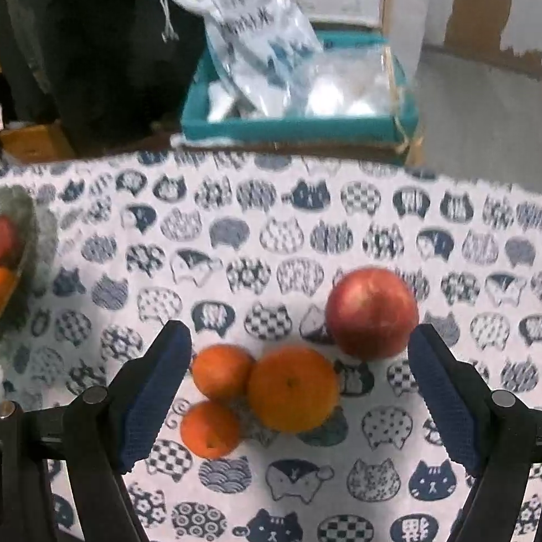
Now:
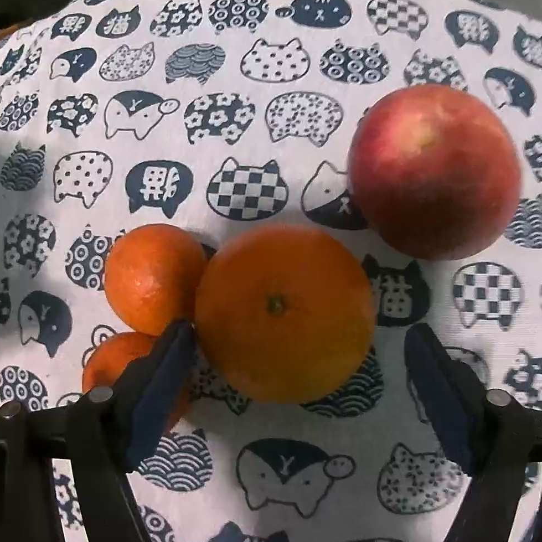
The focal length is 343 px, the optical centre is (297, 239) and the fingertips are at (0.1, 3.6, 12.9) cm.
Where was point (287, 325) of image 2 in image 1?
[297, 392]
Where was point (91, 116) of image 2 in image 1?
[160, 264]
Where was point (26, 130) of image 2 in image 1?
[109, 265]
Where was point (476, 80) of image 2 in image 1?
[411, 241]
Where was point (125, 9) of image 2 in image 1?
[174, 177]
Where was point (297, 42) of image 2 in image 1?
[295, 222]
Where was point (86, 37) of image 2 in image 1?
[145, 196]
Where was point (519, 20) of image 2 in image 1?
[447, 186]
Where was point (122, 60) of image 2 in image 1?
[177, 222]
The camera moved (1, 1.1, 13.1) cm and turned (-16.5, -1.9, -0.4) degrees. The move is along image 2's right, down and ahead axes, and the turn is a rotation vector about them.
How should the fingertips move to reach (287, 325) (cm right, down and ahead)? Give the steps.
Match in image 1: (297, 392)
Lens distortion: too large to triangulate
Depth ≈ 9.8 cm
Right of the camera = (x − centre x) × depth ÷ focal length = (287 − 297) × 9.8 ÷ 343 = -0.3 cm
Down from the camera = (y − centre y) × depth ÷ focal length = (325 − 239) × 9.8 ÷ 343 = 2.5 cm
From the fingertips = (right, down, depth) − fingertips = (-0.3, 2.5, 9.8) − (0.1, 3.6, 12.9) = (-0.4, -1.1, -3.1) cm
Between the fingers? no
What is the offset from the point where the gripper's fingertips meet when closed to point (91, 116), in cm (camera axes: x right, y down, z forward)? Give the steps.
Match in image 1: (160, 264)
Lens distortion: too large to triangulate
Depth ≈ 17.8 cm
Right of the camera ≈ -13.1 cm
Down from the camera ≈ -7.8 cm
From the fingertips = (right, down, depth) − fingertips = (-13.1, -7.8, 17.8) − (0.1, 3.6, 12.9) = (-13.2, -11.4, 4.9) cm
Between the fingers? no
